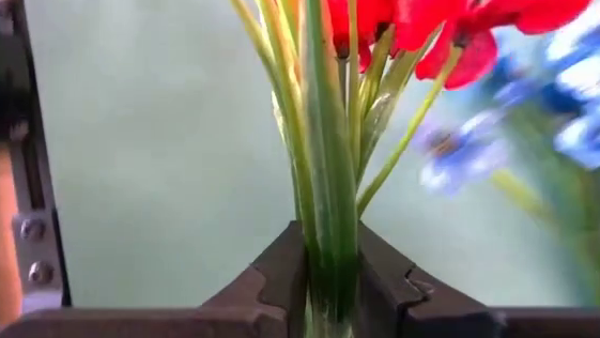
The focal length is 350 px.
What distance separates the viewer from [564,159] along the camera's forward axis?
0.588ft

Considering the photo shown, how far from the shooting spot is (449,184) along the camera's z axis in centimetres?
18.7

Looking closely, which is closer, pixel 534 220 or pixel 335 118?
pixel 335 118

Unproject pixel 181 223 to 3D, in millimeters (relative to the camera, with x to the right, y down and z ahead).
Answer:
(-63, 28, 180)

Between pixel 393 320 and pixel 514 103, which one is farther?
pixel 514 103

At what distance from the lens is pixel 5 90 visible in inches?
5.50

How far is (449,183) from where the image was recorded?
187mm

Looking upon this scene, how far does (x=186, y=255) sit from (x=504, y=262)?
0.556 feet

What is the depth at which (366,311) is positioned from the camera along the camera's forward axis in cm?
7.5

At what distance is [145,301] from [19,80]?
118 millimetres

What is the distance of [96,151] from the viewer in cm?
17.9

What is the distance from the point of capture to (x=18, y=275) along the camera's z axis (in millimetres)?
159

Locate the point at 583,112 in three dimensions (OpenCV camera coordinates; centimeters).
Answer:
(13.1, -2.6, 16.2)

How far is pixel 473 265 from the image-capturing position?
186 millimetres

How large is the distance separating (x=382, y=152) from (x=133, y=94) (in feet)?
0.445

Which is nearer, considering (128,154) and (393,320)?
(393,320)

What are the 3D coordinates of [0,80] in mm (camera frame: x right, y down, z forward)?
(-120, -35, 135)

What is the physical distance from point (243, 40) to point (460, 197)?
0.144 meters

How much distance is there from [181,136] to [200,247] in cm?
6.0

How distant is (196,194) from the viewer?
7.12 inches

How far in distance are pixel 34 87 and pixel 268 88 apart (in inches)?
4.75
